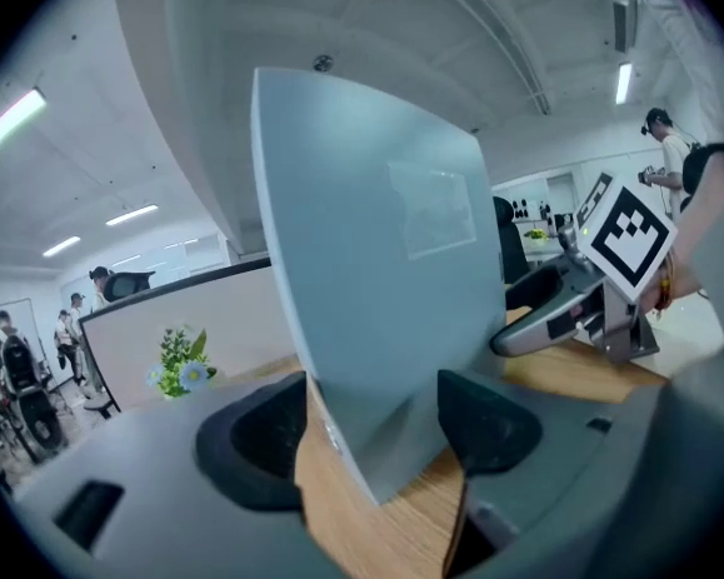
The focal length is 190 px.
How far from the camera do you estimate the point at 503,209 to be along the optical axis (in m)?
0.81

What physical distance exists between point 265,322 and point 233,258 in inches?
201.51

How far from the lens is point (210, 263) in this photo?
3.84 m

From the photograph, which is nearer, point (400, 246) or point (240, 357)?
point (400, 246)

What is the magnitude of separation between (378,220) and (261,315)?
1.400ft

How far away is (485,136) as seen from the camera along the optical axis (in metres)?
3.07

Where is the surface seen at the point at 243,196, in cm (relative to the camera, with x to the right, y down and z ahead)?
(-259.2, -196.9, 347.3)

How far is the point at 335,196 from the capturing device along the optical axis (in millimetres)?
82

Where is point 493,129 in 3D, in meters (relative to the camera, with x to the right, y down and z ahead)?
(2.875, -3.547, 2.810)

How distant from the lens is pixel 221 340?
38.0 cm

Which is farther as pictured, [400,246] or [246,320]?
[246,320]

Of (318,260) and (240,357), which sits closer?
(318,260)

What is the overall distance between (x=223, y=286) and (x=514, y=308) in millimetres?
549

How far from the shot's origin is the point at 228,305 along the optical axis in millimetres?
387

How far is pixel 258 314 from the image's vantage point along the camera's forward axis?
0.42m

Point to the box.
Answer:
(372,278)

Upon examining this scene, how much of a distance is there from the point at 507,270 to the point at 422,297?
38.34 inches

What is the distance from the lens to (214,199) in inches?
78.28
